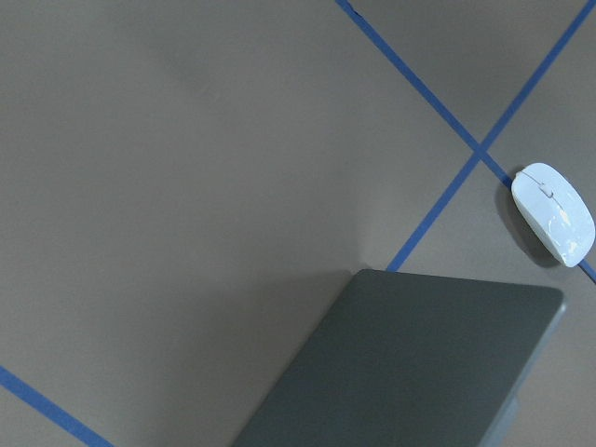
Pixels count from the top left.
the surface at (379, 263) camera depth: 38.7 cm
the surface at (432, 214) depth value: 40.5 cm
measured depth of the surface at (410, 23): 41.1 cm
